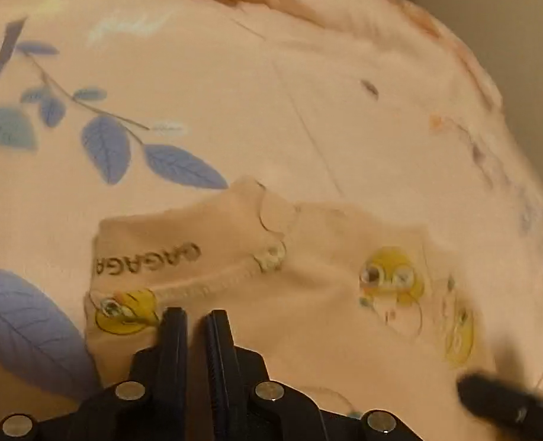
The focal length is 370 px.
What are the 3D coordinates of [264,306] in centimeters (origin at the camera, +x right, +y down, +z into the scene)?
(-0.2, 2.9, 12.2)

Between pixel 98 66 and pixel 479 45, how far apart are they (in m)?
1.399

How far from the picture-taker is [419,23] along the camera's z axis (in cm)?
59.5

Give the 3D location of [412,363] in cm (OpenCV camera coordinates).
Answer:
(6.3, 5.9, 13.9)

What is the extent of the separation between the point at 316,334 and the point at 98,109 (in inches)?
5.83

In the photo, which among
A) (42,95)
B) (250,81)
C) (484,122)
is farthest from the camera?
(484,122)

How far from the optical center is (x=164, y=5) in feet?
0.934

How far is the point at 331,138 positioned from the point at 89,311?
19.6 cm

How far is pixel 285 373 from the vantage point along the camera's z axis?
112mm

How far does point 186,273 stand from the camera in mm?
116

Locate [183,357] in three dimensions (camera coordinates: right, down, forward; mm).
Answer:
(-21, 35, 85)

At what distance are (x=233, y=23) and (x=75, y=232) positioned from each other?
10.90 inches

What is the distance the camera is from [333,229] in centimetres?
16.1

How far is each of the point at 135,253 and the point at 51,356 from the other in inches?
1.78

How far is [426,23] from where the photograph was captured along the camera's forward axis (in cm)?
59.8

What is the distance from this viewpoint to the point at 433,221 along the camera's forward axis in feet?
0.822

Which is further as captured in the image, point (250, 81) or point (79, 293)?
point (250, 81)

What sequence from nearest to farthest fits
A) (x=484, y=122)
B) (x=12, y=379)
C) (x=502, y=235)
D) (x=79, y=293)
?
1. (x=12, y=379)
2. (x=79, y=293)
3. (x=502, y=235)
4. (x=484, y=122)

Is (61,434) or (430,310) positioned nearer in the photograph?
(61,434)

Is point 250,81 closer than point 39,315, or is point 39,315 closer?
point 39,315

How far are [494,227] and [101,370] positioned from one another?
352 millimetres

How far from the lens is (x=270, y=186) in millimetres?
182

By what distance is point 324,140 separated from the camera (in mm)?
242
